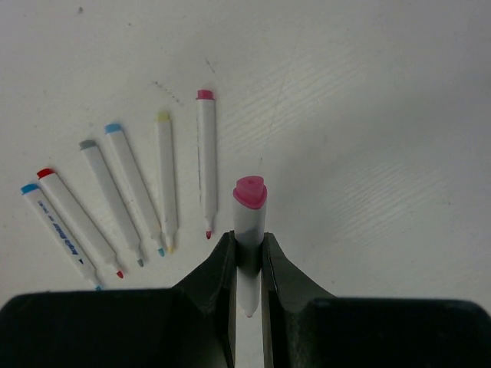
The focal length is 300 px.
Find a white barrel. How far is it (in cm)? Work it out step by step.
Pixel: (89, 149)
Endpoints: (85, 140), (142, 264)
Size in the image = sqrt((142 - 85)**2 + (264 - 140)**2) = 136 px
Physical size ~ 11.2 cm
Depth = focal length * physical size / size in the image = 300 * 11.2 / 136 = 24.7 cm
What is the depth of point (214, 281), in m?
0.084
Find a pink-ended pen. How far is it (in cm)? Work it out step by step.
Pixel: (205, 116)
Endpoints: (205, 89), (209, 237)
Size in the image = sqrt((209 - 205)**2 + (237 - 89)**2) = 148 px
Physical size ~ 11.4 cm
Depth = focal length * physical size / size in the image = 300 * 11.4 / 148 = 23.1 cm
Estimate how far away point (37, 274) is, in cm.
28.0
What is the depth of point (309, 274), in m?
0.241
